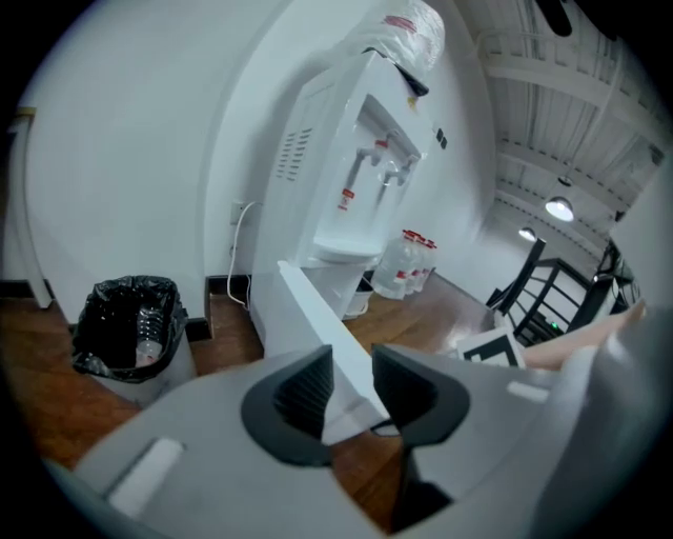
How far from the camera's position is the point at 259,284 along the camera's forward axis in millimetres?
462

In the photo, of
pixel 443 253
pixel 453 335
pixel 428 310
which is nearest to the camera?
pixel 453 335

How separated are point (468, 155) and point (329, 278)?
2.098m

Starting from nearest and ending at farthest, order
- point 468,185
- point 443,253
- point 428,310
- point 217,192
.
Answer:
point 217,192
point 428,310
point 468,185
point 443,253

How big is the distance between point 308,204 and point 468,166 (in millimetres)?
2202

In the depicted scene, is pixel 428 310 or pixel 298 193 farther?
pixel 428 310

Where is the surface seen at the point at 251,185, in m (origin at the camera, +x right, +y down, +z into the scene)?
(-0.331, -0.297, 0.492)

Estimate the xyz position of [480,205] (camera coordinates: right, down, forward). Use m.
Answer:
(2.590, -1.158, 2.308)

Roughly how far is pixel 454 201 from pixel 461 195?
0.641ft

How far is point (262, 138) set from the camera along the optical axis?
42.4cm

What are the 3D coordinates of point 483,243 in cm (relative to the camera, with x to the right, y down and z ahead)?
(355.6, -59.4, 319.8)

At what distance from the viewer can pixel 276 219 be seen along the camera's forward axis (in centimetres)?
35.3

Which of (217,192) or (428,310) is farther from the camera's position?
(428,310)

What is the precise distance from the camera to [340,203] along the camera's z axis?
1.025ft

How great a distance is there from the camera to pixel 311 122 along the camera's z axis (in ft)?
0.806

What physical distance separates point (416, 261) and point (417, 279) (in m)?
0.301

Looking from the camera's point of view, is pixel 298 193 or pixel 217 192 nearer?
pixel 298 193

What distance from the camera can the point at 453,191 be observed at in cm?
143.3

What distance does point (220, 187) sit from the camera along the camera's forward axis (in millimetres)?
431

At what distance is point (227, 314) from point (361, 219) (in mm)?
608

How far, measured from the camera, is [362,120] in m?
0.227

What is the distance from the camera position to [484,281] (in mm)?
3146

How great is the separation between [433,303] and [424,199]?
956mm
